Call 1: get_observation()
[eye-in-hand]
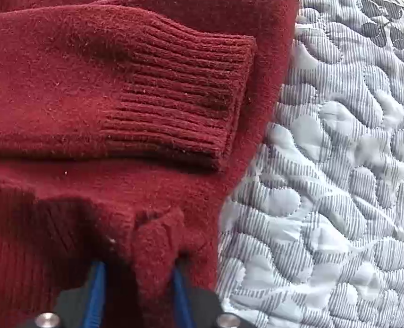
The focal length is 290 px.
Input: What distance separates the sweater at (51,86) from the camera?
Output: approximately 5.8 inches
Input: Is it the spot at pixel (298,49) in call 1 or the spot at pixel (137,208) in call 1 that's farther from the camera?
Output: the spot at pixel (298,49) in call 1
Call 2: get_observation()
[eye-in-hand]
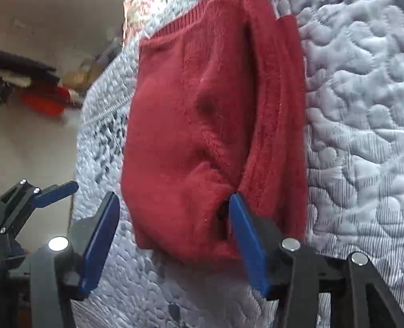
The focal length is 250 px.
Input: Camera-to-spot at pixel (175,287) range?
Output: approximately 11.3 inches
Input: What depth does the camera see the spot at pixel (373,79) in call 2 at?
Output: approximately 5.2 inches
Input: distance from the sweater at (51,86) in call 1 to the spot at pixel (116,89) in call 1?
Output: approximately 1.6 inches
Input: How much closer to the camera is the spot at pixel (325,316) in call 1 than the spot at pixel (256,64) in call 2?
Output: 1.8 inches
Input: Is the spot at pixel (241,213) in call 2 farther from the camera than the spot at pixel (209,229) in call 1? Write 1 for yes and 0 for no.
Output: 0
